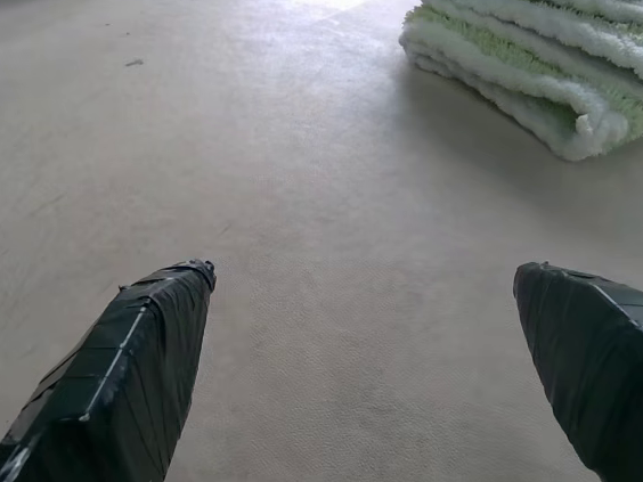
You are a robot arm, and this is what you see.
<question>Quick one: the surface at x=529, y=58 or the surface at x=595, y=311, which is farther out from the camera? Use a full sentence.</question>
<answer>Given the surface at x=595, y=311 and the surface at x=529, y=58, the farther one from the lens is the surface at x=529, y=58.</answer>
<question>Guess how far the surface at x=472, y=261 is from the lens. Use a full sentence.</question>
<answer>Seen from the camera, the surface at x=472, y=261 lies at a depth of 15.1 centimetres.</answer>
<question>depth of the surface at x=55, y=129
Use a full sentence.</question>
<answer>The distance from the camera to the surface at x=55, y=129 is 19.8 centimetres.</answer>
